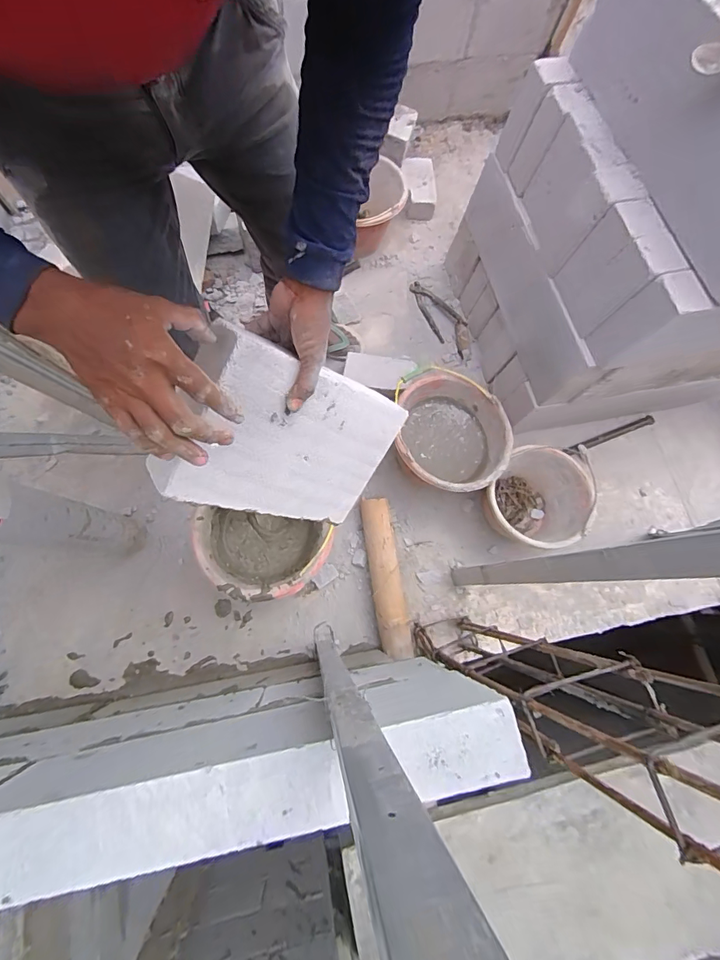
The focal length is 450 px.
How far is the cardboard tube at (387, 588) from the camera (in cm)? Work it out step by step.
Edge pixels: (372, 497), (400, 659)
Real span ≈ 39.4 cm
Span in pixels = √((400 − 372)² + (659 − 497)²) = 164 px
Distance from the camera = focal length × real span / span in pixels = 450 × 39.4 / 164 = 108.1 cm
